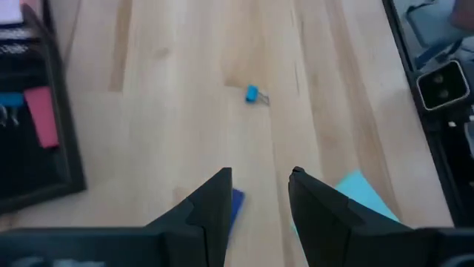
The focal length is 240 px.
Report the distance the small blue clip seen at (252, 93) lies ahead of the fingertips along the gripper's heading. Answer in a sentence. The fingertips would draw even with the small blue clip seen at (252, 93) after a forward move of 138 millimeters.
